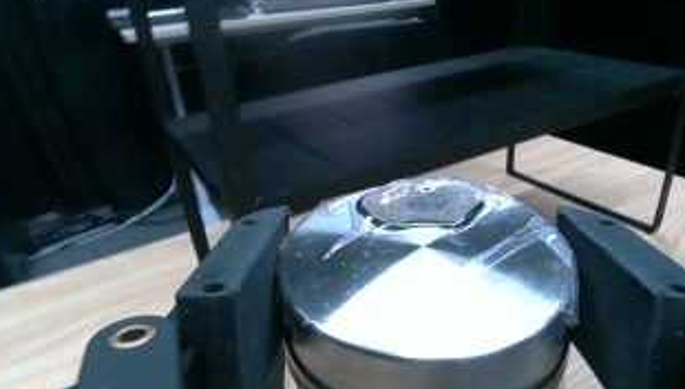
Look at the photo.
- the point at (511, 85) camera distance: 380 mm.
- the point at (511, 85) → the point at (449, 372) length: 355 mm.
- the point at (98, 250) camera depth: 1991 mm.
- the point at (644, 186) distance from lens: 470 mm.
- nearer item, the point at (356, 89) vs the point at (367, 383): The point at (367, 383).
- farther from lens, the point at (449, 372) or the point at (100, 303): The point at (100, 303).
